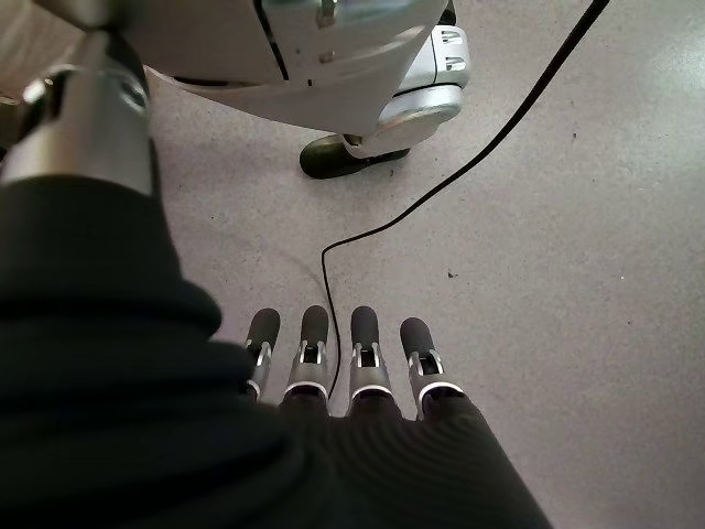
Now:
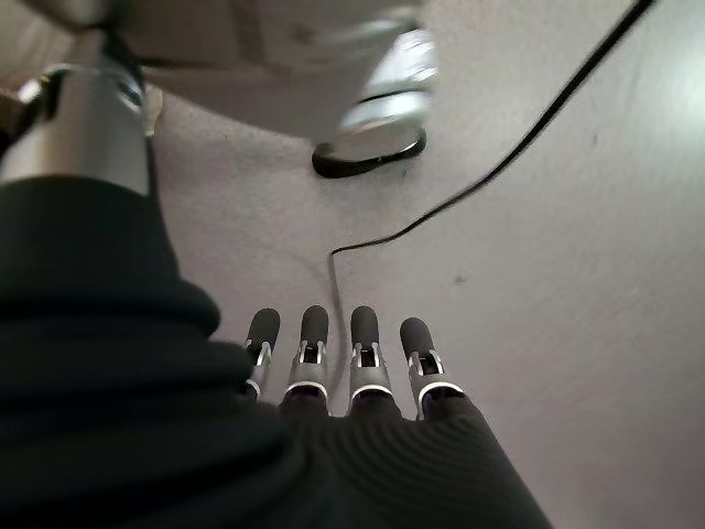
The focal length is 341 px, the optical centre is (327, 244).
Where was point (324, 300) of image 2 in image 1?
[317, 302]
